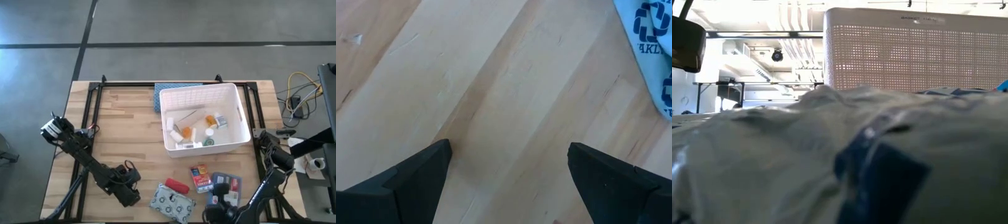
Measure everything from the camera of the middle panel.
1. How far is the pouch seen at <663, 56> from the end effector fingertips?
0.112 m.
